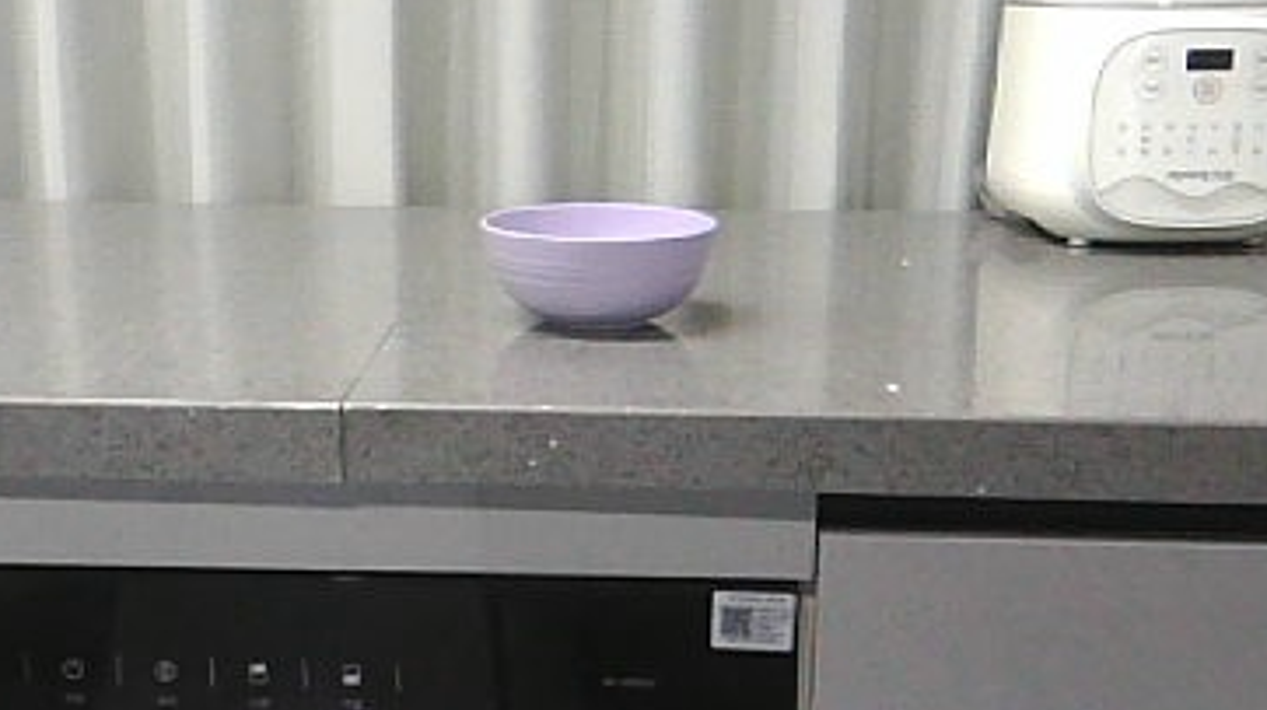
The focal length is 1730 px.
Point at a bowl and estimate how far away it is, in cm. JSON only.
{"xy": [579, 264], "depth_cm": 91.2}
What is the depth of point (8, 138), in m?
1.472
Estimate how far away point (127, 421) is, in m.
0.812
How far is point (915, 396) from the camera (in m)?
0.824
